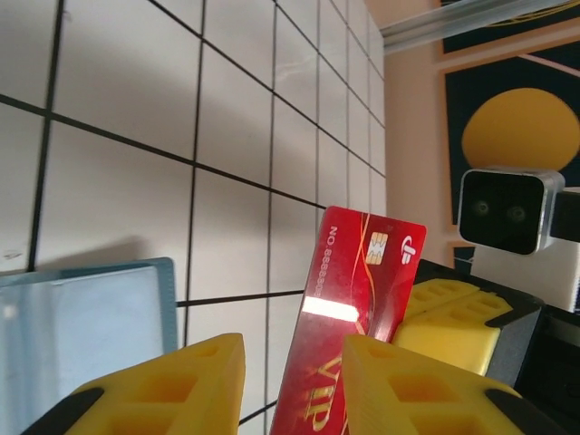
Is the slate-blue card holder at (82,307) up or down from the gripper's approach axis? Down
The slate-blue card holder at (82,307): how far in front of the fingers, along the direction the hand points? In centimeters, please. Approximately 6.8 centimeters
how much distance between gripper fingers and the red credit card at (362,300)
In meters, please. Approximately 0.039 meters
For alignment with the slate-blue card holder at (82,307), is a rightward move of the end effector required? No
